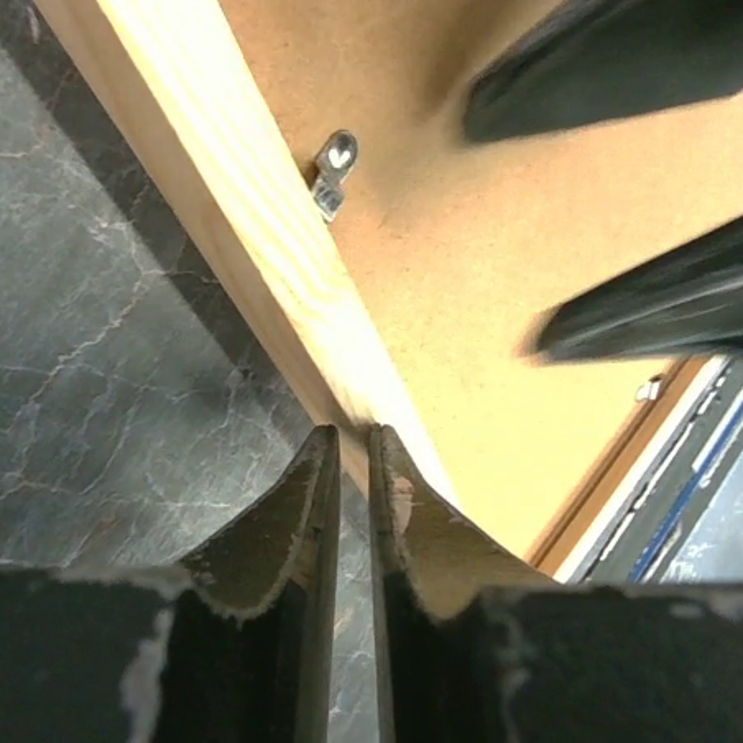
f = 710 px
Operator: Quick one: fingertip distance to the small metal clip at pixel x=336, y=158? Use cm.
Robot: 5.8 centimeters
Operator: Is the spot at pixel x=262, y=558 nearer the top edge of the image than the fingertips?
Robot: no
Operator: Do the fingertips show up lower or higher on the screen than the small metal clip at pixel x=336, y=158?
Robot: lower
